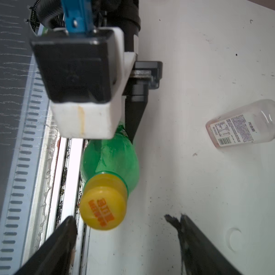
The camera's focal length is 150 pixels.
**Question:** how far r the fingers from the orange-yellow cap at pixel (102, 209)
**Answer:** about 19 mm

